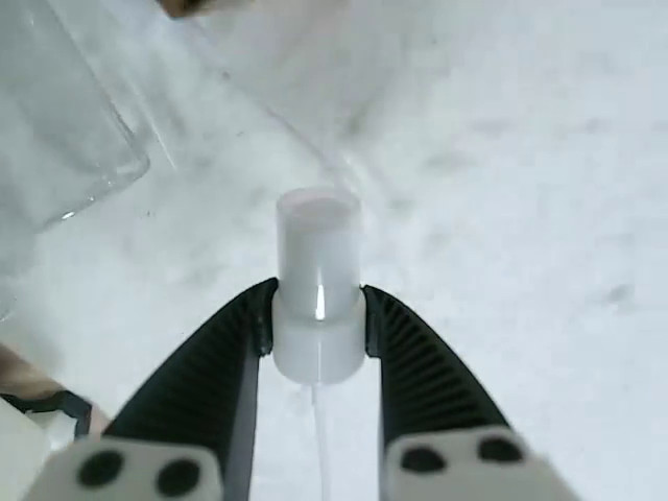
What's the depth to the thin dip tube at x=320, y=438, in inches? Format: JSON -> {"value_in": 8.5}
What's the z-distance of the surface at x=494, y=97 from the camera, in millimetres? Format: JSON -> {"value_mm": 145}
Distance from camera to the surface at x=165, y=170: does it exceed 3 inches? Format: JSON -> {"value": true}
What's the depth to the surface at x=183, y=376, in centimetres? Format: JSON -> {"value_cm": 9.8}
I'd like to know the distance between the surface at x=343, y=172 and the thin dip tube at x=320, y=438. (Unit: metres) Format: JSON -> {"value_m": 0.127}
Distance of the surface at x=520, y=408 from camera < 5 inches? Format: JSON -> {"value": false}
